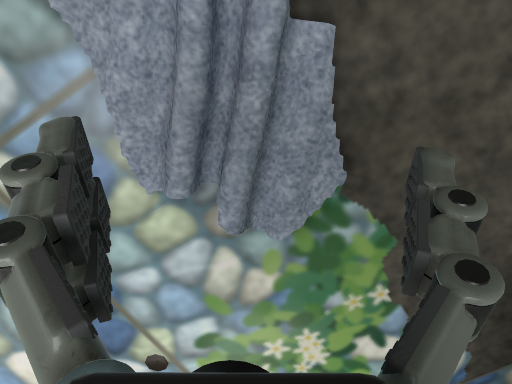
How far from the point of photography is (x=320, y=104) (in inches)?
9.37

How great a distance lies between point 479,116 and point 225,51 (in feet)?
0.56

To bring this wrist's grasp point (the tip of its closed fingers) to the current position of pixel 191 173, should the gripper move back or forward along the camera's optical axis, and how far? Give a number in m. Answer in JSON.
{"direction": "forward", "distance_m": 0.096}

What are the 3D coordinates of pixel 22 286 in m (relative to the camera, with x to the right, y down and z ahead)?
(-0.047, 0.019, 0.077)

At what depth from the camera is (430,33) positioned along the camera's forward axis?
22.9 cm

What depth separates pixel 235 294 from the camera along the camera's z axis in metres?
0.31

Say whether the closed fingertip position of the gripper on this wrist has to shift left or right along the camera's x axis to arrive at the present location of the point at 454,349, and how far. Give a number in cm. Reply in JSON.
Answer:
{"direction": "right", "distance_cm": 4.4}

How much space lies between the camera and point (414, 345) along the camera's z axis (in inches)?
3.05

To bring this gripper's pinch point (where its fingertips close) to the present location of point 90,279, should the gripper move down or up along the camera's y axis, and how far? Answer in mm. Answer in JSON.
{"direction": "down", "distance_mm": 34}

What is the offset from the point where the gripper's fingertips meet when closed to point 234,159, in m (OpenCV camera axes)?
(-0.012, -0.010, 0.087)

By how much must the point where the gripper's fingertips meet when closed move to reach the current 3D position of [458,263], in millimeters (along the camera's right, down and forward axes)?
(51, 27, -53)

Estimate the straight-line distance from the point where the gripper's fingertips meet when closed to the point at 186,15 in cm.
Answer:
10.6

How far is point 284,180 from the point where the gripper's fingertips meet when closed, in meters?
0.12

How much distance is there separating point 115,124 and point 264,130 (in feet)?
0.31

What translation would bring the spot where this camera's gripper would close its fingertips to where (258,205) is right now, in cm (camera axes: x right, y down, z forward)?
(0.3, 1.9, 12.6)

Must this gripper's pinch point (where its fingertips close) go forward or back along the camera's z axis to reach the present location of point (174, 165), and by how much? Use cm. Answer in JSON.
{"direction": "forward", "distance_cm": 9.0}

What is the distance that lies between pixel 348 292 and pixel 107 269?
0.757ft

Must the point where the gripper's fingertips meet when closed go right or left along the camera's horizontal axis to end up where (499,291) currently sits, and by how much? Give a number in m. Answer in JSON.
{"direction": "right", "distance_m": 0.057}

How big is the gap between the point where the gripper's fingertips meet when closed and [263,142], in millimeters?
105

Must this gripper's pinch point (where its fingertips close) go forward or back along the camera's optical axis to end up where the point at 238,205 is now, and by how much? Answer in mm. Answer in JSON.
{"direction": "forward", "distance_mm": 100}
